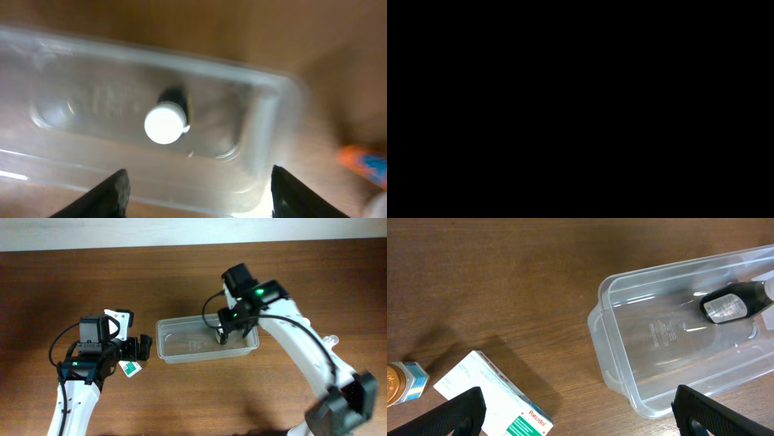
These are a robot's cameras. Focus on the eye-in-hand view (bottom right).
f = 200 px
How far do I shift left or right to line up with the gold lid at (401, 382)? A rough figure will do. Use a full sentence.
Measured sideways from the fingers, the position of the gold lid at (401, 382) is 6in left.
Estimate the distance between the camera and the gold lid at (401, 382). A rough figure will do. Use a full sentence.
Along the camera's viewing axis, the gold lid at (401, 382) is 7in out.
